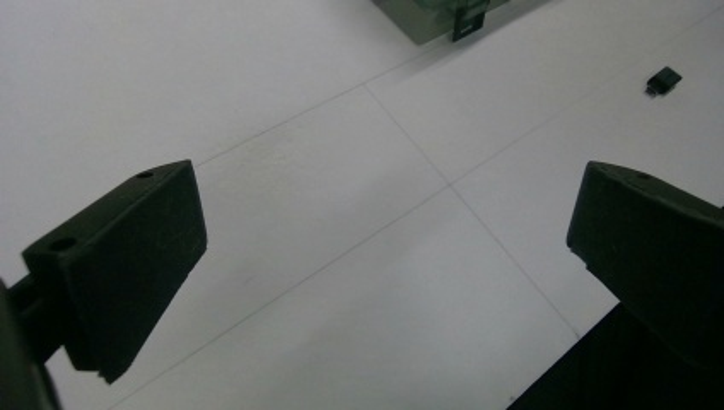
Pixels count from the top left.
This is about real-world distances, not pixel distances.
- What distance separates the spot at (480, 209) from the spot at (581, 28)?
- 19.1 centimeters
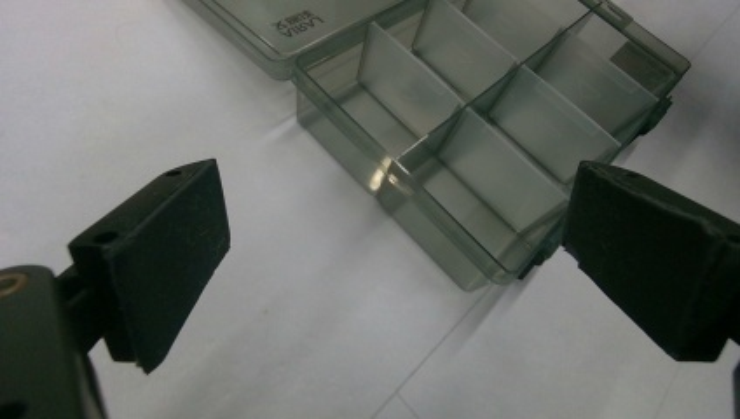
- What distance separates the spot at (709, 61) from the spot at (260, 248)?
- 37.7 centimeters
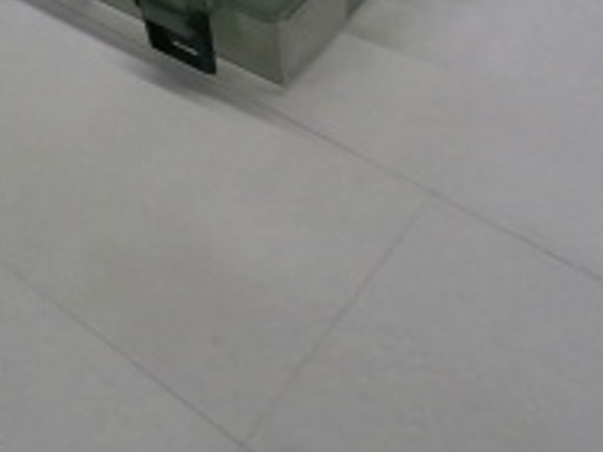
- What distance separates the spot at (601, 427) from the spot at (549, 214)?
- 6.2 centimeters
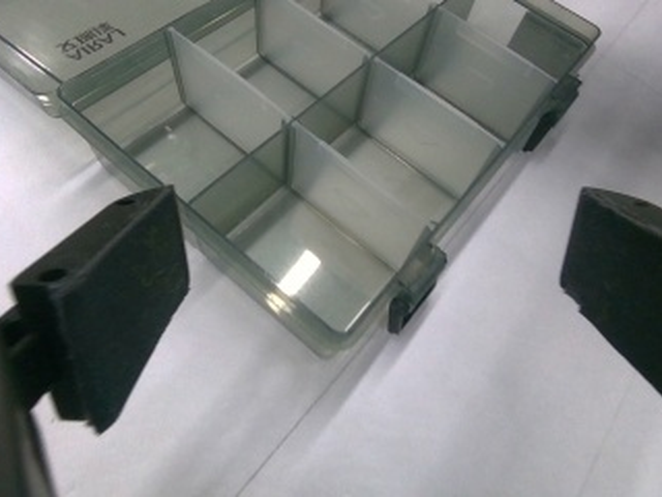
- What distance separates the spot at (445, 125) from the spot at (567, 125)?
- 10.1 centimeters
